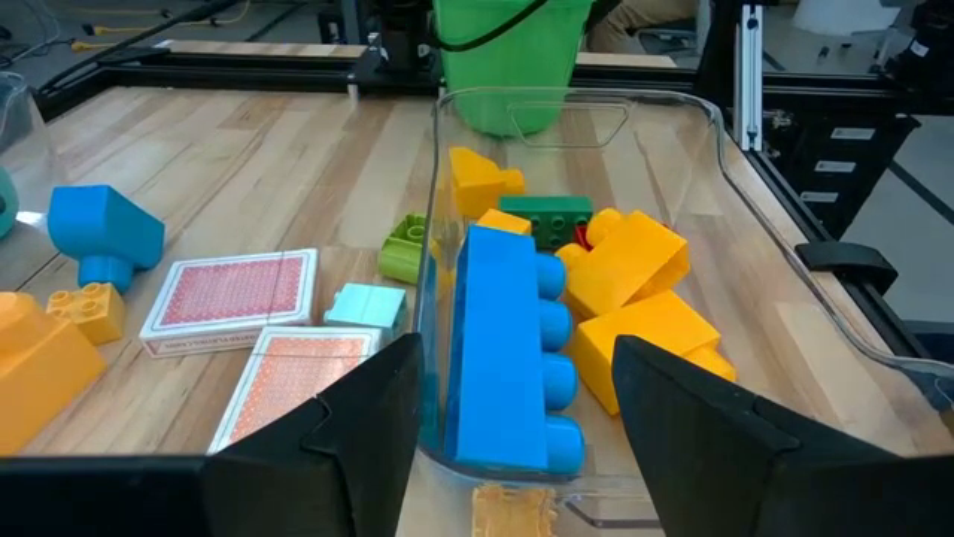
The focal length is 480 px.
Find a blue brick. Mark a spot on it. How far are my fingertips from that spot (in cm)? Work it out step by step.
Where the fingertips would meet: at (524, 357), depth ~ 11.0 cm
Blue brick: at (108, 233), depth ~ 28.5 cm
Forward = object depth - fingertip depth = 28.5 - 11.0 = 17.5 cm
Right of the fingertips ~ -23.2 cm
Down from the fingertips ~ -4.3 cm
Total distance = sqrt(forward**2 + right**2 + down**2) = sqrt(17.5**2 + (-23.2)**2 + (-4.3)**2) = 29.4 cm
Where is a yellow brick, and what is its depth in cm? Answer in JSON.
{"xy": [91, 306], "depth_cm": 27.5}
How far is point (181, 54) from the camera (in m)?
0.635
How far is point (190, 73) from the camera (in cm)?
58.6
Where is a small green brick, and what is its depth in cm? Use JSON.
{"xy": [555, 214], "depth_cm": 32.1}
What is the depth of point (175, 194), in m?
0.403
